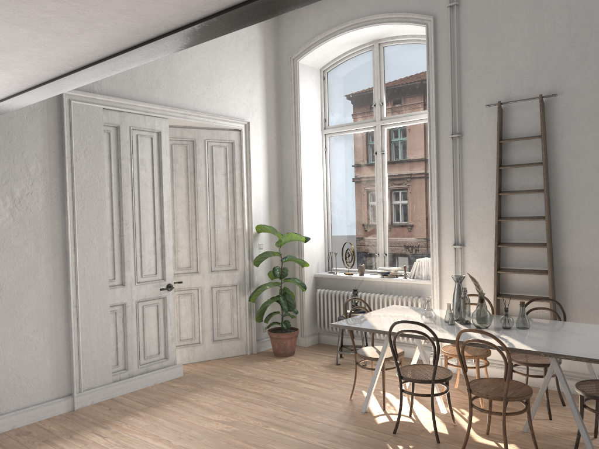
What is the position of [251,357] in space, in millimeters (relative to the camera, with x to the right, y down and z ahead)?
(-586, 1581, 6379)

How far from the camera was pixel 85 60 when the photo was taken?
7.92ft

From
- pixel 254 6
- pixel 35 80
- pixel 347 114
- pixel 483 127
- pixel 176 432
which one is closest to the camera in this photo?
pixel 254 6

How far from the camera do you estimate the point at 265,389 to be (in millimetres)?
5182

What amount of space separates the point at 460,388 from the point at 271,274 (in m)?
2.70

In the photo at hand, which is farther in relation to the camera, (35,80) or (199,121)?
(199,121)

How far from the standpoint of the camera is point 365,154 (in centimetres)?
676

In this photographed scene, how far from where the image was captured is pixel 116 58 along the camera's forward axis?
7.69 ft

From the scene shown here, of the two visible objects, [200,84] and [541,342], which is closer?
[541,342]

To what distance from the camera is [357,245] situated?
6.88 m

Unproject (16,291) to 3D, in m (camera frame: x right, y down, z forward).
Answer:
(-2.39, 0.53, 4.39)

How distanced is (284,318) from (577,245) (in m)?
3.74

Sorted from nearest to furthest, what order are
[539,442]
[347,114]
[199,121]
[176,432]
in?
1. [539,442]
2. [176,432]
3. [199,121]
4. [347,114]

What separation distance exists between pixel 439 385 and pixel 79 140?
4.19 metres

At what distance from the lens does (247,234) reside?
651 cm

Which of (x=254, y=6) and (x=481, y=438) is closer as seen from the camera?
(x=254, y=6)

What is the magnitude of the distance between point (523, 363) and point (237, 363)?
3.19 metres

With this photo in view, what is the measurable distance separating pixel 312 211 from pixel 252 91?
1.74m

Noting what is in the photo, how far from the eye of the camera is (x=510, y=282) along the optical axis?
5.15m

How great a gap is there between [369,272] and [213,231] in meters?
2.08

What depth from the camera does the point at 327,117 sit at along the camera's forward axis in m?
7.11

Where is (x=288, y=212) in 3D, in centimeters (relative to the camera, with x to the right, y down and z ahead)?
(-15, -22, 696)

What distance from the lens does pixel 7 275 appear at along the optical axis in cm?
434
